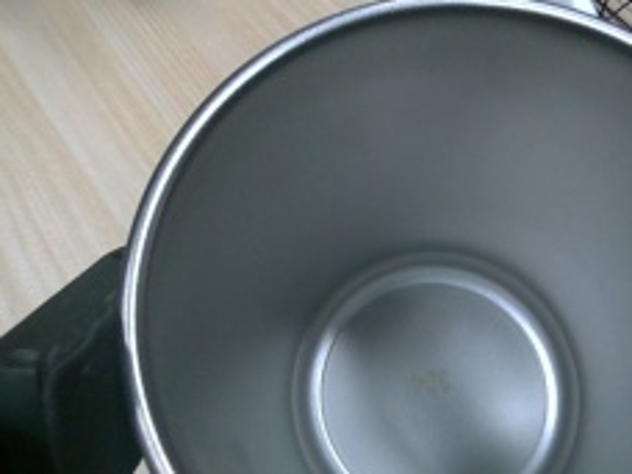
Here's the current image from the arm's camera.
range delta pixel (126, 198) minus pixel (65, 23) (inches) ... -1.3
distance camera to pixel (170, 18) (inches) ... 9.6
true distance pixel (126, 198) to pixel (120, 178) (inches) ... 0.3
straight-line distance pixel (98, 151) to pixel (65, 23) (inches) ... 2.5
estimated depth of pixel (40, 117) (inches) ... 9.1
